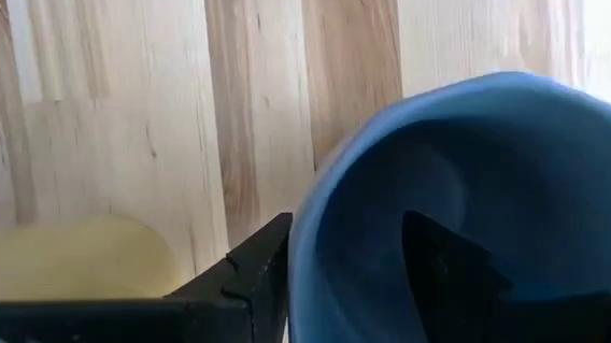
Can you see whether the spot at (30, 41) or the spot at (190, 308) is farther from the camera?
Answer:
the spot at (30, 41)
How far is the spot at (608, 77) from where the picture was taken?
Answer:
6.3 inches
How much distance separates the camera from the spot at (455, 194)?
Answer:
6.1 inches
Along the optical axis, what's the offset from the spot at (557, 188) to the spot at (154, 91)?
Answer:
2.4 inches
What distance is the spot at (24, 18) from the camera at?
Answer:
6.3 inches
how far is it the spot at (190, 308) to the spot at (557, 188)
Answer:
4.3 inches
